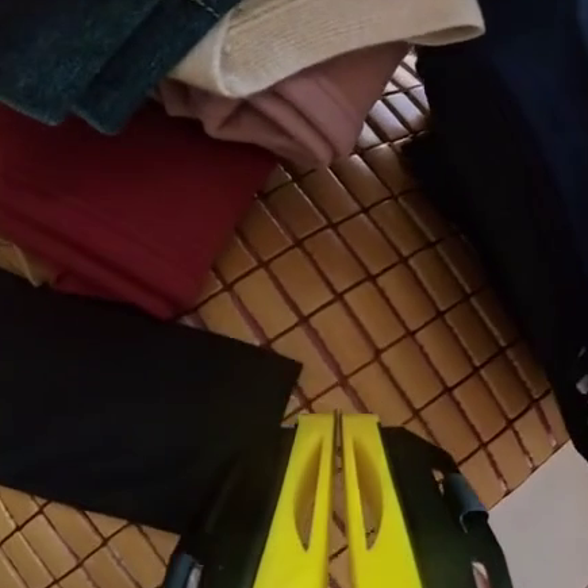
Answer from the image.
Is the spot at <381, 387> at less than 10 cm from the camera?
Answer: no
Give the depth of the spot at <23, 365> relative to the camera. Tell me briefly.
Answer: The depth of the spot at <23, 365> is 19.5 cm.
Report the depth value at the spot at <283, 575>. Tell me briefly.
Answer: From the lens, the spot at <283, 575> is about 5.6 cm away.
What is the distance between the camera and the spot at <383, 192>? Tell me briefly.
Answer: The camera sees the spot at <383, 192> at a depth of 24.4 cm.
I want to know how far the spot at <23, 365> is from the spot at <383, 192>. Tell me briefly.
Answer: distance from the spot at <23, 365> to the spot at <383, 192> is roughly 24.4 cm
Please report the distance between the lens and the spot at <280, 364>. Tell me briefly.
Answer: The camera is separated from the spot at <280, 364> by 20.5 cm.
